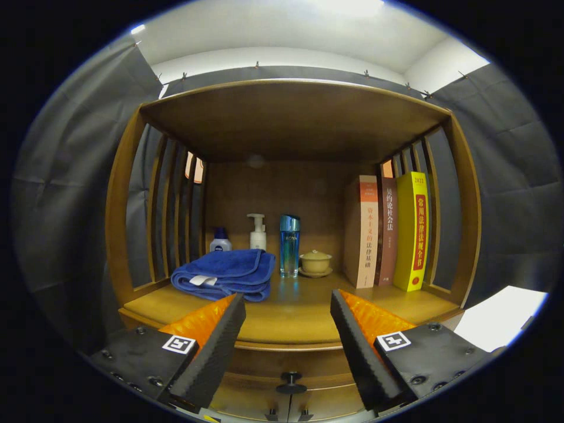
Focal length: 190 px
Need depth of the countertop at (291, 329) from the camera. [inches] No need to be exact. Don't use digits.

eight inches

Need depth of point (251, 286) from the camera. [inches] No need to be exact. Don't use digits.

twelve inches

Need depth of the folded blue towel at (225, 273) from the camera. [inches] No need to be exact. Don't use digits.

thirteen inches

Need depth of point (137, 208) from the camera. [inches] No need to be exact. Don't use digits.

thirty-one inches

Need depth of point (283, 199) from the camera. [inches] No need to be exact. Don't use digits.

twenty-two inches

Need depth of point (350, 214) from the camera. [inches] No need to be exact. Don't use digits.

nineteen inches

